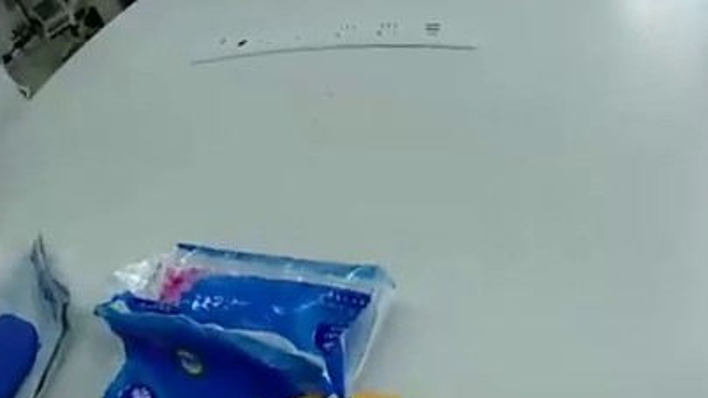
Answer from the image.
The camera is 16.2 cm above the table.
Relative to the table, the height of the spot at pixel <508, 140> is 0.0 cm.
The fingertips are 2.6 cm off the table.
